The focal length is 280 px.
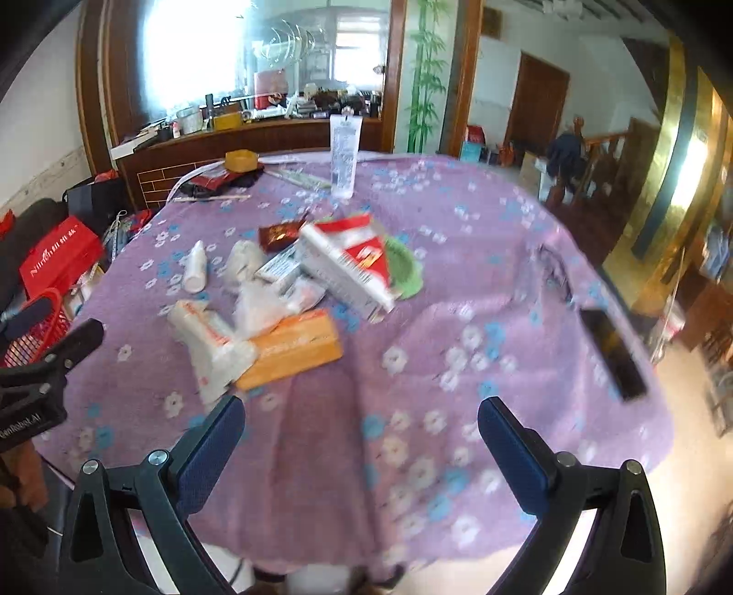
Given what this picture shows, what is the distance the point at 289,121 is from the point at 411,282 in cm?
81.9

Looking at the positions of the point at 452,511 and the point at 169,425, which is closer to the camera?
the point at 452,511

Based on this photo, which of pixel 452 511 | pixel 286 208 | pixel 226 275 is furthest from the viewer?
pixel 286 208

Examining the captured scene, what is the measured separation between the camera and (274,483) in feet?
0.57

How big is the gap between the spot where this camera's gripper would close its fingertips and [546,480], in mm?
90

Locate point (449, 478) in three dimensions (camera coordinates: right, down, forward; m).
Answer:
(0.067, 0.125, 0.182)

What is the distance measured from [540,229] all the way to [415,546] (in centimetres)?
56.9

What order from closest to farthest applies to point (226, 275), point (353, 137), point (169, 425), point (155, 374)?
1. point (169, 425)
2. point (155, 374)
3. point (226, 275)
4. point (353, 137)

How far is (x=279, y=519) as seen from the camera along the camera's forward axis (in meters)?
0.15

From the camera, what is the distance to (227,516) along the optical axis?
0.15 metres

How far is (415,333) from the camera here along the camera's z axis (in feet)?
0.94

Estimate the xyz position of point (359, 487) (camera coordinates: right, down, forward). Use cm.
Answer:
(-0.2, 12.3, 17.5)

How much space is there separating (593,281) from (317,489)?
0.53 meters

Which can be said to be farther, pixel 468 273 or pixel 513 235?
pixel 513 235

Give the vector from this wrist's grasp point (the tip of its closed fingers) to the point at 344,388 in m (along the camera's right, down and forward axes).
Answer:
(-0.016, 0.027, 0.109)

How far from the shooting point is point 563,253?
0.43 meters

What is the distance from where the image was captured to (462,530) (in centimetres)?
15.3

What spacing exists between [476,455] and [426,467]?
46 millimetres

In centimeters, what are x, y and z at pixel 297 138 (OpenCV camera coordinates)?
(-22.1, -60.5, 80.2)

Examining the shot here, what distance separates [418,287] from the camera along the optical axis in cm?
30.9

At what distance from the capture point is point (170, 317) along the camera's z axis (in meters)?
0.24

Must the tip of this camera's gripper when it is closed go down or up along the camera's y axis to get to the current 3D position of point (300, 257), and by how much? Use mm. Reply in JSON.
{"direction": "up", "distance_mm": 99}

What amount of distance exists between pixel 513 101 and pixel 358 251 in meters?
4.87

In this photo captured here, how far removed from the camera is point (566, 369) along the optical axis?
0.835 ft

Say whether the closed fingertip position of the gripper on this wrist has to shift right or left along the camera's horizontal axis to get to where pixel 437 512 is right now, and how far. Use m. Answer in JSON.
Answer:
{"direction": "right", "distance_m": 0.054}

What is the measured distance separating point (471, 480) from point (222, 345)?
22.9 centimetres

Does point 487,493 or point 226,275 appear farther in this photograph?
point 226,275
